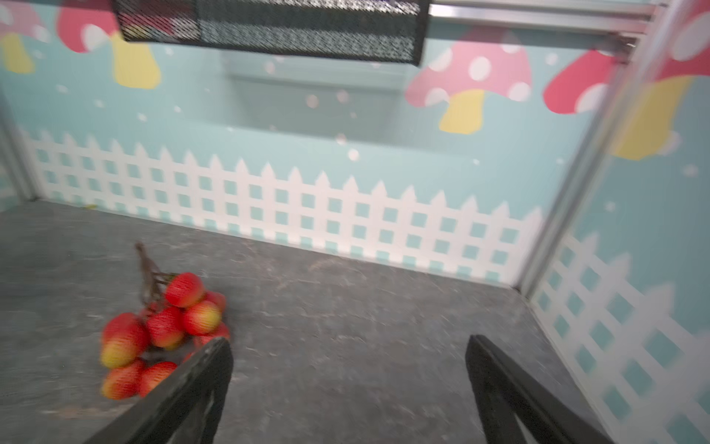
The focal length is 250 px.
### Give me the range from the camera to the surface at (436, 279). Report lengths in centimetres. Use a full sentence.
Measured from the camera, the surface at (436, 279) is 50.5 cm away.

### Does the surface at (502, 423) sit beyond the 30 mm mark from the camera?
Yes.

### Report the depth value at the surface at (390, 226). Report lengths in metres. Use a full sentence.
The z-distance from the camera to the surface at (390, 226) is 0.544 m.

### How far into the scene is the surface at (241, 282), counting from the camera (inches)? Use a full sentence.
The range from the camera to the surface at (241, 282) is 17.3 in.

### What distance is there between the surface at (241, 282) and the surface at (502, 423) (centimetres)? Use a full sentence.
A straight line from the surface at (241, 282) to the surface at (502, 423) would be 43.9 cm long.

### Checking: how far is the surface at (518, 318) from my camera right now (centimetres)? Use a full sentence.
In this image, the depth of the surface at (518, 318) is roughly 43.5 cm.

